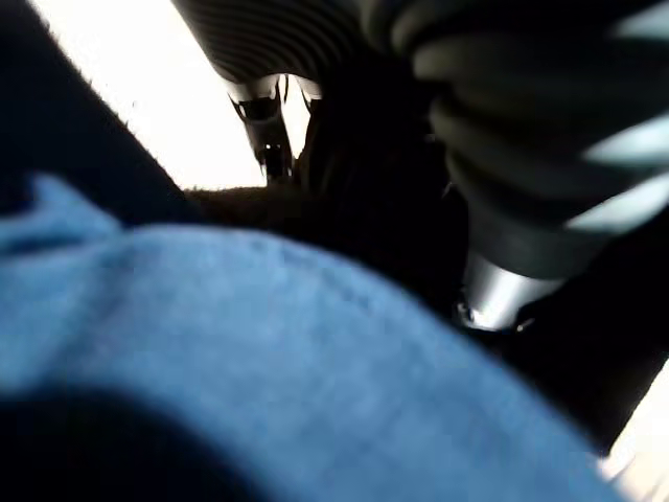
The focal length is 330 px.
The image puts the surface at <610, 224> at a depth of 2.5 in.
From the surface at <501, 234> to the surface at <462, 73> it is 1.4 in.
The camera sees the surface at <488, 420> at a depth of 2.5 in.
From the lens, the surface at <453, 48> is about 2.3 in away.
